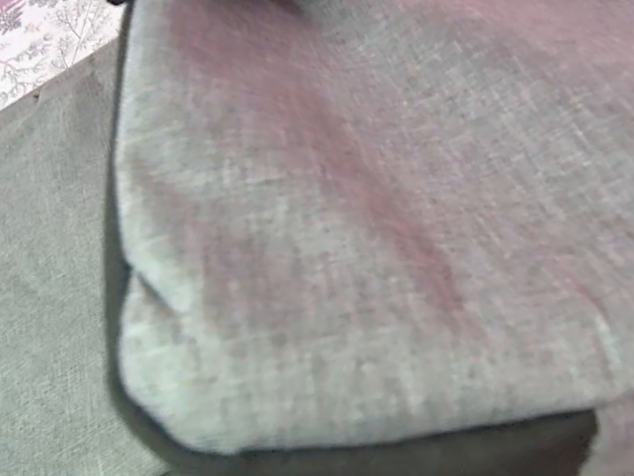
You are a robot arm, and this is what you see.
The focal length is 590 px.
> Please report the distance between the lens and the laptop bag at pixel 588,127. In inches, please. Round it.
About 4in.
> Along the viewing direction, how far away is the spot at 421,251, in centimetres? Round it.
About 8cm from the camera.
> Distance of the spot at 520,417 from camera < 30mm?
No.
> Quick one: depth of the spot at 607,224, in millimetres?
Maybe 85mm.
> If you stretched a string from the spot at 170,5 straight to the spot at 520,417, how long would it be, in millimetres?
98mm or so.
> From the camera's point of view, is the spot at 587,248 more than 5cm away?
Yes.
